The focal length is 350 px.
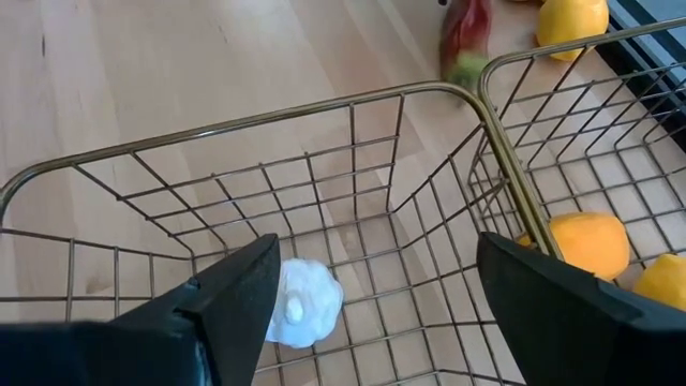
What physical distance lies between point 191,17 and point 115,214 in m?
0.21

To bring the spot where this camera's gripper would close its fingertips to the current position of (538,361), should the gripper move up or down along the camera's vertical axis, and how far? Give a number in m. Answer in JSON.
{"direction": "down", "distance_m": 0.020}

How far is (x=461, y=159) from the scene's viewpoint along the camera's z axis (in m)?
0.29

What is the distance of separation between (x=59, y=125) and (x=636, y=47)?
51.7 cm

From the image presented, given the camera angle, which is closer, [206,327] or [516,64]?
[206,327]

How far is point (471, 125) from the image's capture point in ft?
0.99

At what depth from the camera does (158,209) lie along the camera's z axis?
28.0 cm

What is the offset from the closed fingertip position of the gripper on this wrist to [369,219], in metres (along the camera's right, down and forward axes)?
(0.011, 0.003, 0.166)

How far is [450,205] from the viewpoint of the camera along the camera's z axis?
278mm

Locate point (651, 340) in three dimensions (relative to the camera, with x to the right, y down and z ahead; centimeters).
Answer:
(4.6, 2.2, 5.2)

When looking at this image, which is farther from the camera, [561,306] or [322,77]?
[322,77]

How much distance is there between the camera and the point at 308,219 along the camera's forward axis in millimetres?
276

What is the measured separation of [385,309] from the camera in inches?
9.94

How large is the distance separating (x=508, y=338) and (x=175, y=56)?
1.173ft

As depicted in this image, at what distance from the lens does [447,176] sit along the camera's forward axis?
0.29 m

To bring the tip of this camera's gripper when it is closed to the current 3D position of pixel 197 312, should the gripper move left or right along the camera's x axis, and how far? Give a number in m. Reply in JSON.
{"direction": "left", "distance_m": 0.036}

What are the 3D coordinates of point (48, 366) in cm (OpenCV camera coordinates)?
(-3.1, 1.8, 3.6)

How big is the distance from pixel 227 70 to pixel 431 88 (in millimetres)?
228

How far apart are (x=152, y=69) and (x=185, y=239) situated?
17.3 centimetres

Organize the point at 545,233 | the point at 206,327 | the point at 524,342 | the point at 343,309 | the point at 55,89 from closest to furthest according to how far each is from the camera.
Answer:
the point at 206,327 → the point at 524,342 → the point at 545,233 → the point at 343,309 → the point at 55,89

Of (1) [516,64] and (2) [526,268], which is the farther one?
(1) [516,64]

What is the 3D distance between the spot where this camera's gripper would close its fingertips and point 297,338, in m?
0.13

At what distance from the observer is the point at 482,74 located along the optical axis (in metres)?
0.15

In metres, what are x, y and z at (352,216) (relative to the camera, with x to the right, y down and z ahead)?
(0.008, 0.019, 0.277)

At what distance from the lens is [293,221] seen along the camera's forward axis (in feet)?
0.90

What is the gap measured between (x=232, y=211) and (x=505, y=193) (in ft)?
0.72

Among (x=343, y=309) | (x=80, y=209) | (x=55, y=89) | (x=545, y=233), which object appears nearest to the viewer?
(x=545, y=233)
